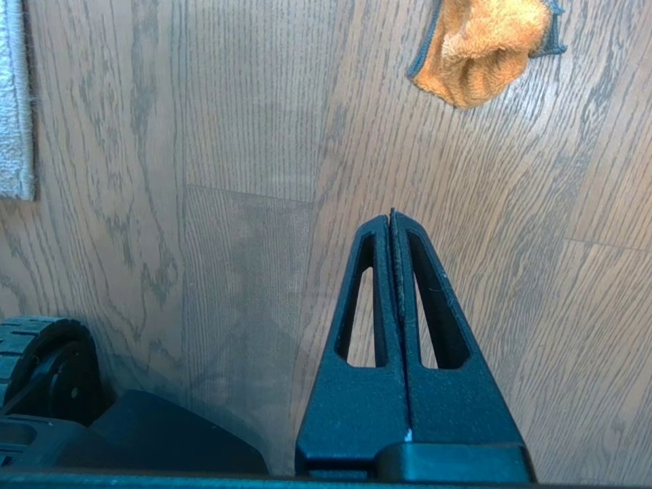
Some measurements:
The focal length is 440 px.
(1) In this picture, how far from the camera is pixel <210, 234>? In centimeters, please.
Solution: 45.6 cm
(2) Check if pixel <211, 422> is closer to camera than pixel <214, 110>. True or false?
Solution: false
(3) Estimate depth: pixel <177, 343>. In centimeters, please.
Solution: 50.8 cm
